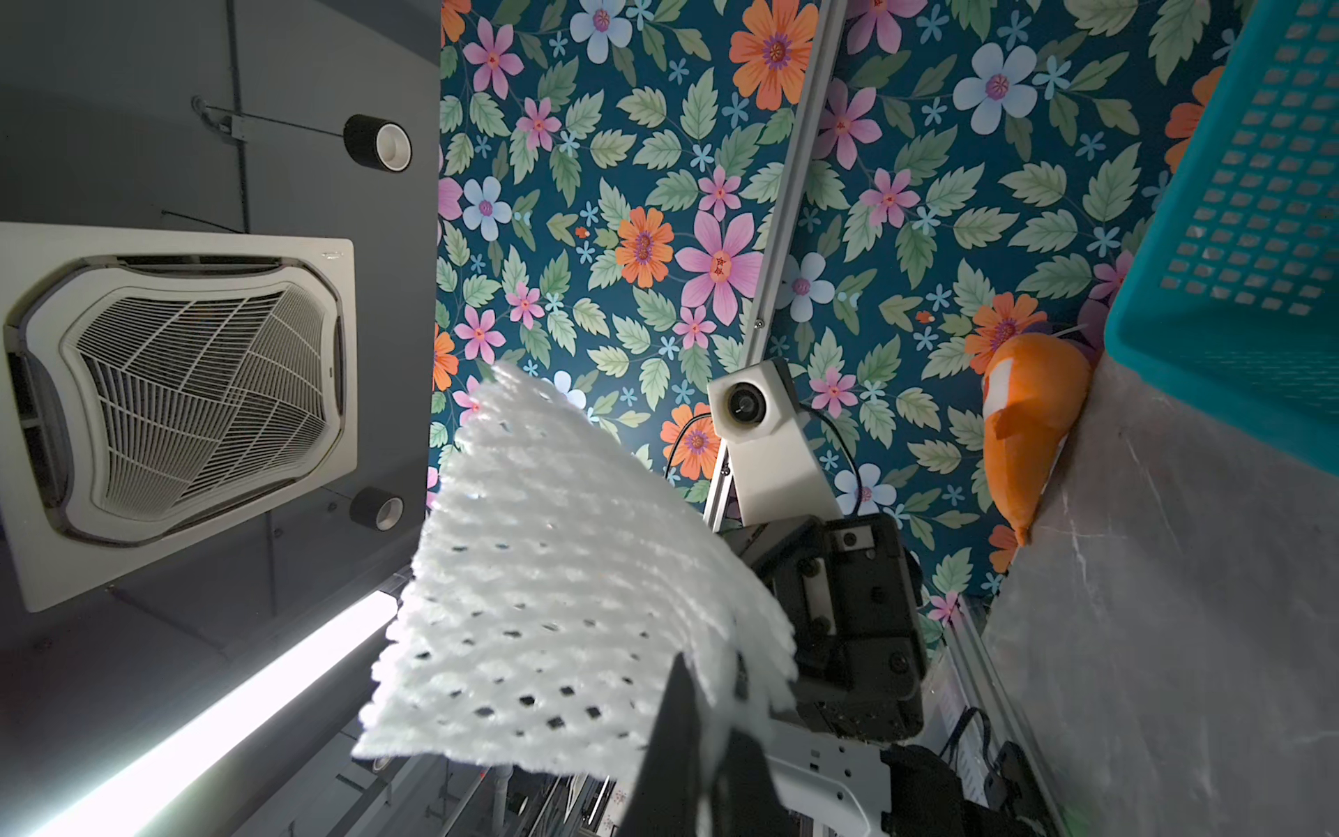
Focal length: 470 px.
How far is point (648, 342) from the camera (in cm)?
72.1
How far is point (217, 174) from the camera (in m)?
1.566
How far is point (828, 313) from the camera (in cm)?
65.4
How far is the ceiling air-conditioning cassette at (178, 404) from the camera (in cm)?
133.4
